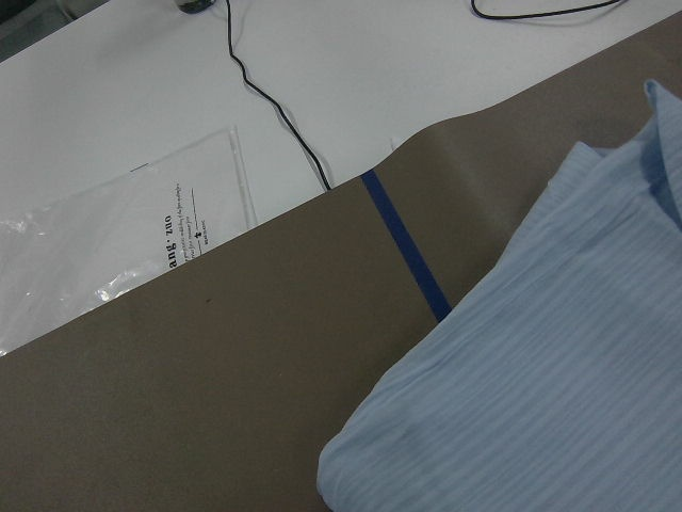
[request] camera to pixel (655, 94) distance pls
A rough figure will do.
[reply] 0.29 m.
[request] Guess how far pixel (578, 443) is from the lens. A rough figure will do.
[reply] 0.23 m.
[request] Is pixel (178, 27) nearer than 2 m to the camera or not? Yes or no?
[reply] Yes.
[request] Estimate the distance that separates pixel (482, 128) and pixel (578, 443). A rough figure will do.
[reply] 0.20 m.
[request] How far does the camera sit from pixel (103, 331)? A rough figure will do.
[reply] 0.35 m.
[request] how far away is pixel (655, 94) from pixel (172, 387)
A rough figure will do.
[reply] 0.34 m.
